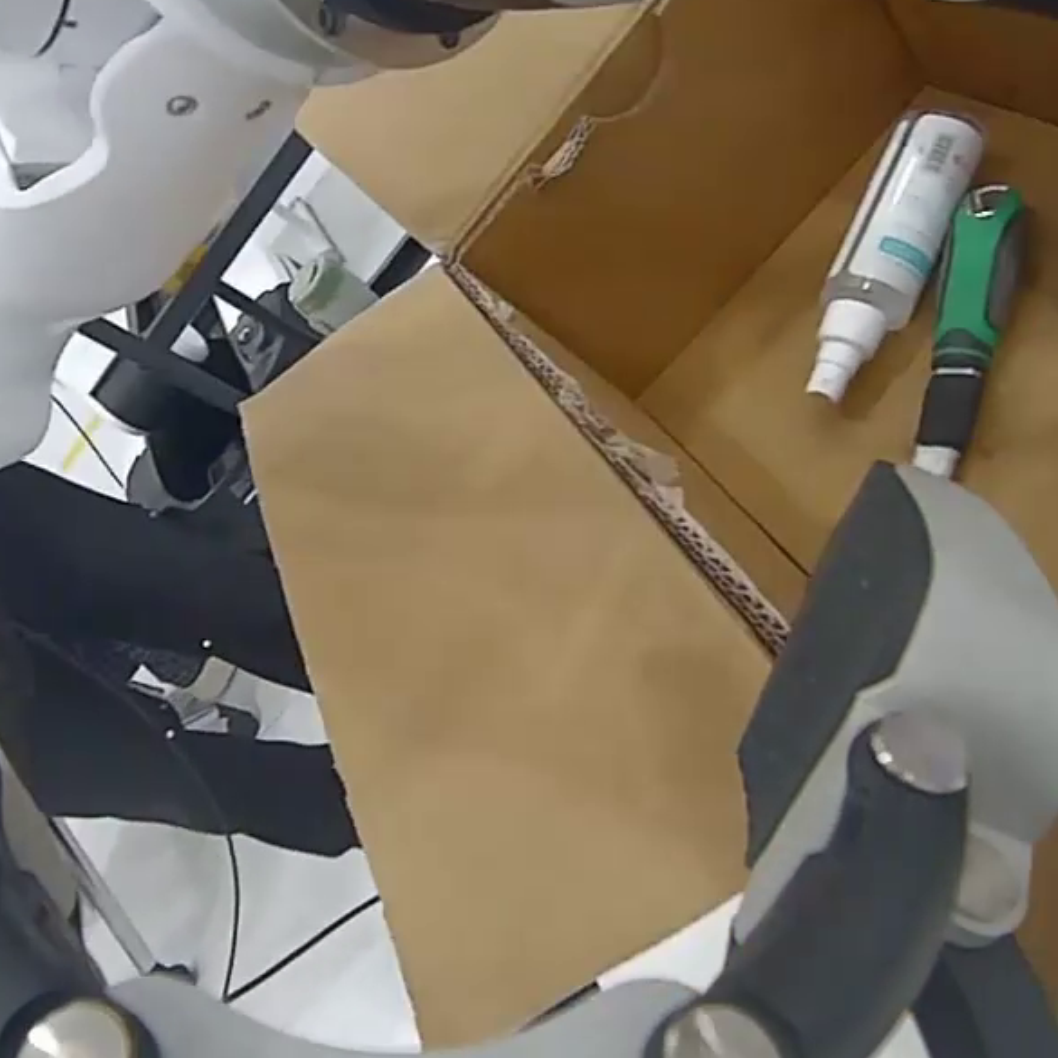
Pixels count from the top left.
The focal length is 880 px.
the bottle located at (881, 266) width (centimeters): 3.9
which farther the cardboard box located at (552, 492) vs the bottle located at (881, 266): bottle
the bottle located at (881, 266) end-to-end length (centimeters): 13.8
